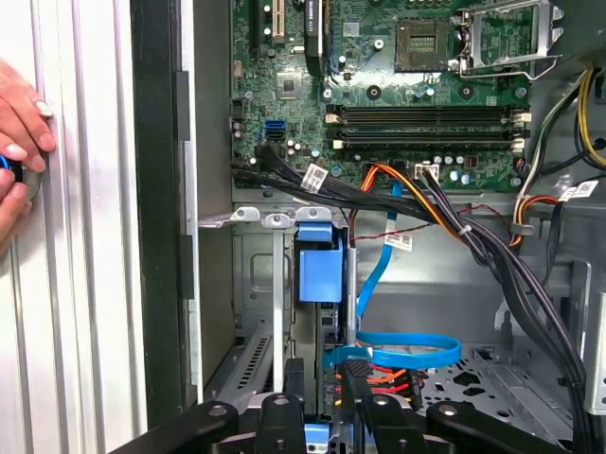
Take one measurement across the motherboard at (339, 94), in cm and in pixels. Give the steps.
Actual size ~ 24.4 cm
Edge pixels: (232, 93), (527, 96)
Size in the image = sqrt((527 - 232)**2 + (96 - 93)**2) = 295 px
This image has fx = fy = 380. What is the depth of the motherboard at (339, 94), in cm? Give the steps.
Distance from the camera = focal length * actual size / size in the image = 380 * 24.4 / 295 = 31.4 cm
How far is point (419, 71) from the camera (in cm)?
30.7
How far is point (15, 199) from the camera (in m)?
0.333
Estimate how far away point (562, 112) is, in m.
0.295
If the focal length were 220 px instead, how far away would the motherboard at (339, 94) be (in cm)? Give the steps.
Distance from the camera = focal length * actual size / size in the image = 220 * 24.4 / 295 = 18.2 cm
